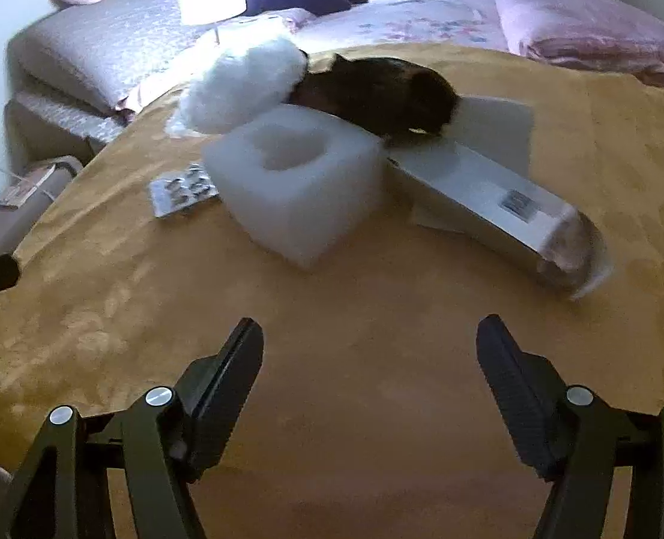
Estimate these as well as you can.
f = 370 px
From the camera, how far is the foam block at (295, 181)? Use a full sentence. Measured from the camera, the foam block at (295, 181) is 14.5 centimetres away.
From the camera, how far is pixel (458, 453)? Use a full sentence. Measured from the camera, pixel (458, 453) is 10.6 centimetres away.
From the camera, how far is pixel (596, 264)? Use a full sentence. Measured from the camera, pixel (596, 264) is 12.0 centimetres away.
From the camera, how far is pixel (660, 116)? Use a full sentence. Measured from the camera, pixel (660, 116) is 21.2 centimetres away.
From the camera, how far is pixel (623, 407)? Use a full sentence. Measured from the camera, pixel (623, 407) is 9.8 centimetres away.
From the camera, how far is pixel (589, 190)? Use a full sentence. Measured from the camera, pixel (589, 190) is 17.1 centimetres away.
